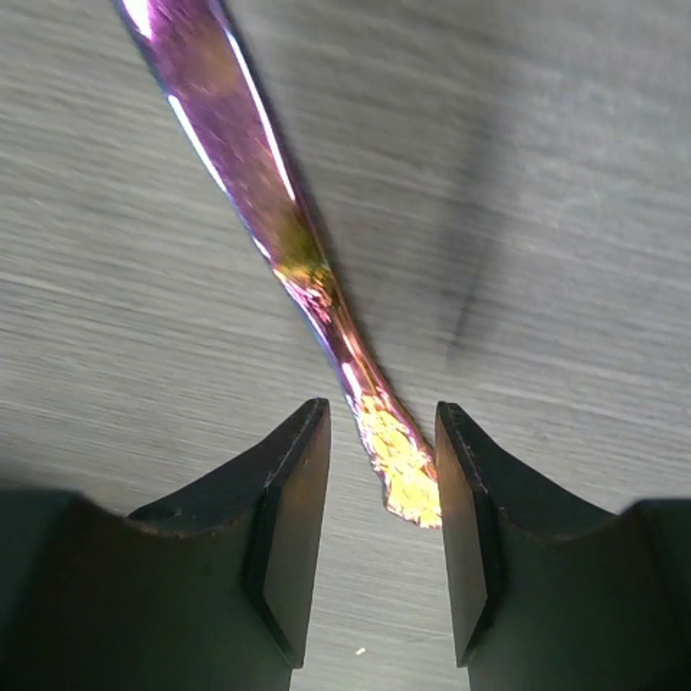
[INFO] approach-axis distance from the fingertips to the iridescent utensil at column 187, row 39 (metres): 0.032
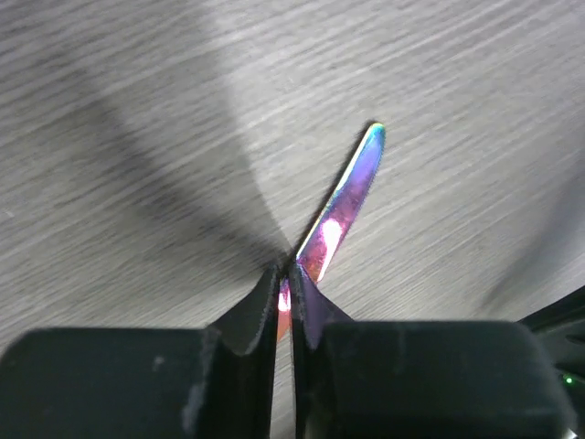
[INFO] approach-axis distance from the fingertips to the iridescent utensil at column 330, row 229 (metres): 0.011
